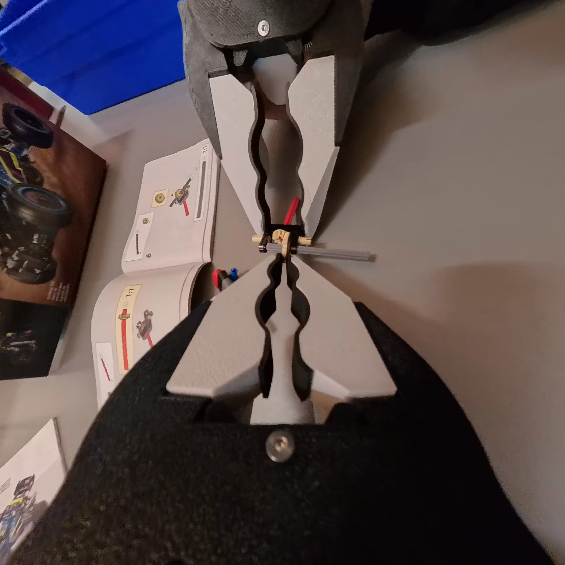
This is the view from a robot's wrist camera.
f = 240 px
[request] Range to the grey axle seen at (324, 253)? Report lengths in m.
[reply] 0.15
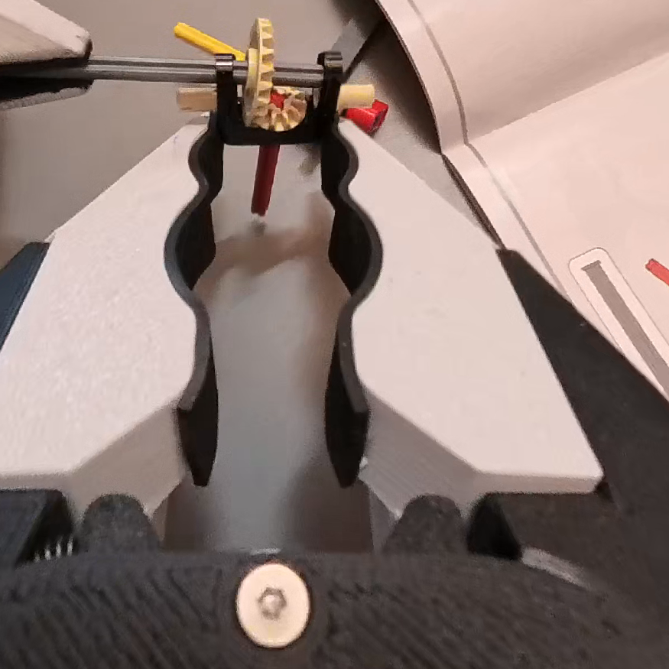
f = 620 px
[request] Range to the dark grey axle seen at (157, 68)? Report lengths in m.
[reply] 0.10
